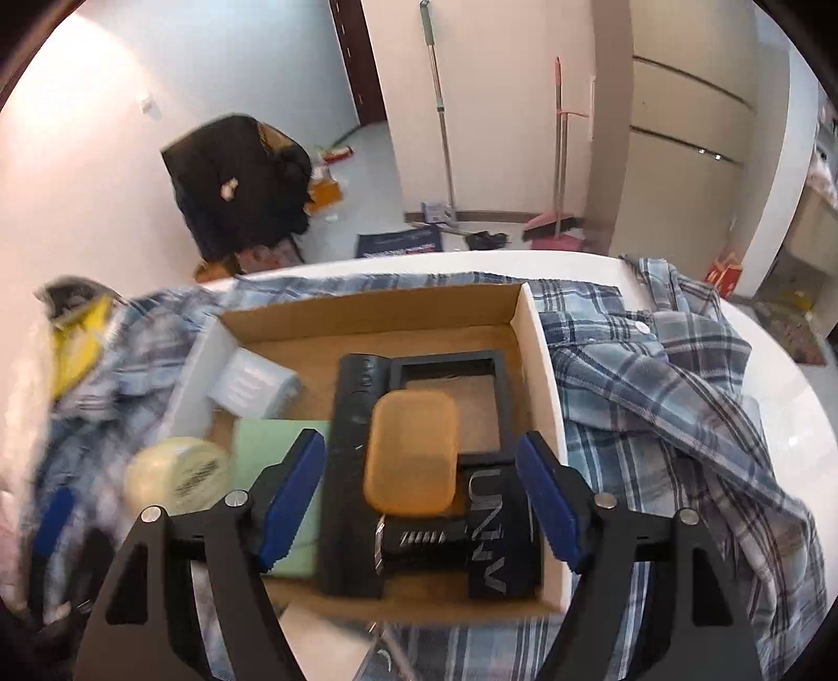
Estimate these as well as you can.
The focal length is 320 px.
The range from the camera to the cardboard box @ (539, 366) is 16.3 cm.
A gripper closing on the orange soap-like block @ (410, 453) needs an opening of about 4.4 cm.
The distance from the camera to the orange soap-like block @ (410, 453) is 14.4 cm.
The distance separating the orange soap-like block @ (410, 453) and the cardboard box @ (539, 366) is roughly 8.1 cm.
